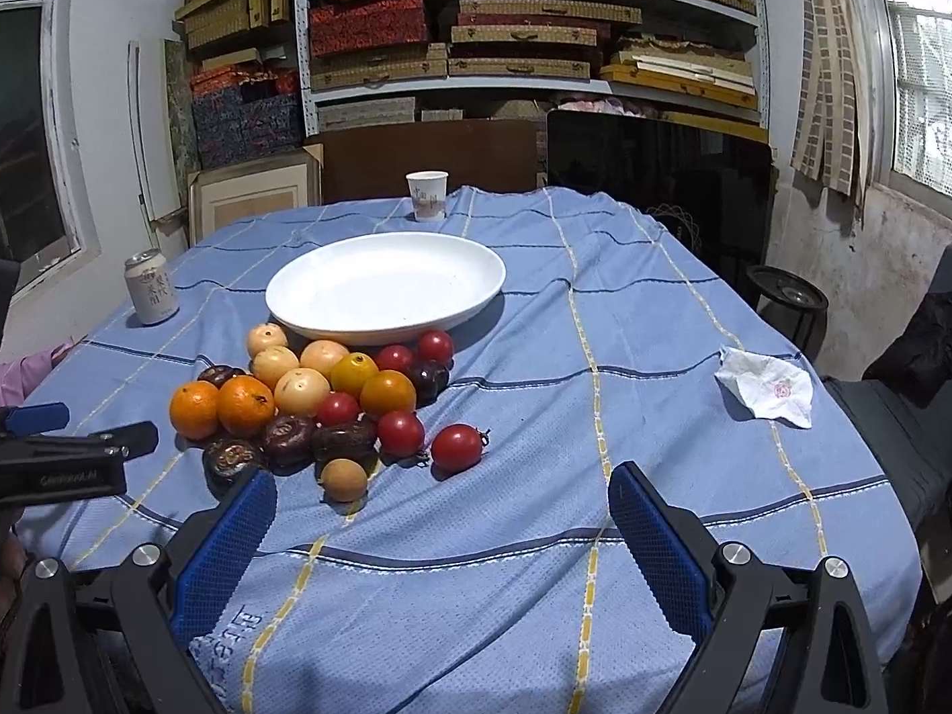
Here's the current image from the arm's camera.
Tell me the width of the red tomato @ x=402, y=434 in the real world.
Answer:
30 mm
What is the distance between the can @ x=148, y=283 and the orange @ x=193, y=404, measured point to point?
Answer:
279 mm
